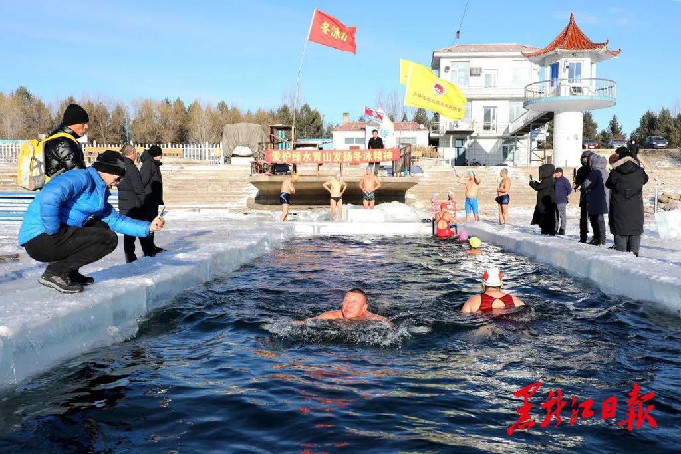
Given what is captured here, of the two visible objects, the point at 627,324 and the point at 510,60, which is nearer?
the point at 627,324

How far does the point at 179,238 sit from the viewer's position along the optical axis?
505 inches

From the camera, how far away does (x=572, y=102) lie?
35.0m

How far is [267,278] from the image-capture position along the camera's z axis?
31.7 feet

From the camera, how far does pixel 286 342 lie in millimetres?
5906

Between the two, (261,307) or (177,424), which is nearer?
(177,424)

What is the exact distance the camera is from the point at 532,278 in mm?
9633

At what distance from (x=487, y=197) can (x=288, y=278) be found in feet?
60.6

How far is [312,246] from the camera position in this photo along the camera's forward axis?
45.3ft

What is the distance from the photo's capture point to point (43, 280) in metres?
5.87

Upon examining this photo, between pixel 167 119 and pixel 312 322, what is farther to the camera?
pixel 167 119

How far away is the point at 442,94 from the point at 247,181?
438 inches

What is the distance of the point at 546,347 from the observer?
5688 millimetres

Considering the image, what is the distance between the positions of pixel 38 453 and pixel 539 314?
5622 millimetres

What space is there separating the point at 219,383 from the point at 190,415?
2.11ft

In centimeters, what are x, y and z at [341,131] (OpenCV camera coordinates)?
(9, -899, 5416)

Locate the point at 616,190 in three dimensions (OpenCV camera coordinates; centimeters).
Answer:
(457, -61, 948)

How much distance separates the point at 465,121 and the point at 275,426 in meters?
45.4

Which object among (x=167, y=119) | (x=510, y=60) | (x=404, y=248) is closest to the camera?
(x=404, y=248)

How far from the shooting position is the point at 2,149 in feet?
128

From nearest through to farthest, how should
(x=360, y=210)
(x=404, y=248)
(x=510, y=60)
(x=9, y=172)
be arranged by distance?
(x=404, y=248), (x=360, y=210), (x=9, y=172), (x=510, y=60)

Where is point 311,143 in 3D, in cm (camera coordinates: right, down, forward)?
(-201, -582, 3981)

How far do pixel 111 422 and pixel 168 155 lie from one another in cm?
4637
